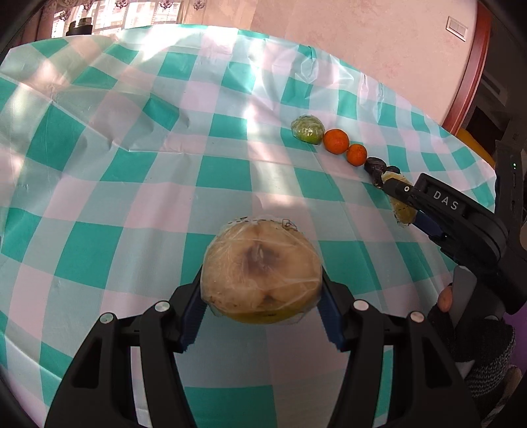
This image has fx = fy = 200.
Set the gripper width for the plastic-wrapped yellow-brown fruit at 262,271: how wide is it? I need it in m.
Answer:
0.059
Tell me: the plastic-wrapped green fruit at 306,128 or the plastic-wrapped yellow-brown fruit at 262,271, which is nearer the camera?
Answer:
plastic-wrapped yellow-brown fruit
How far does the orange at 335,140 lie from the point of view of this shot? I need it in m.
Answer:
0.297
Give the 3D distance separating the orange at 335,140 and the plastic-wrapped green fruit at 306,128. I need it in m.
Answer:
0.051
